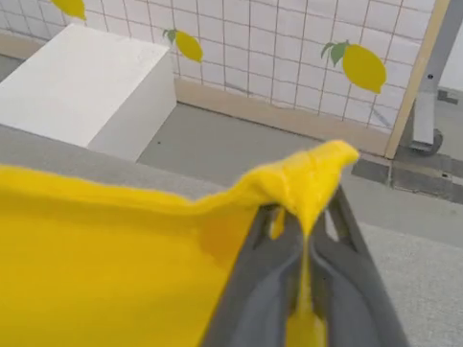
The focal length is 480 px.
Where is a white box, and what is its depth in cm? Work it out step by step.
Location: (89, 96)
Endpoints: (18, 67), (170, 110)
Apparent span = √((170 - 18)² + (110 - 67)²) = 158 px
Real span ≈ 28.3 cm
Distance from the camera = focal length × real span / apparent span = 480 × 28.3 / 158 = 86.0 cm
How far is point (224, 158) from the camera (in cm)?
92.1
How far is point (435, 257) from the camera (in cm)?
40.3
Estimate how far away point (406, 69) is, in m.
0.804
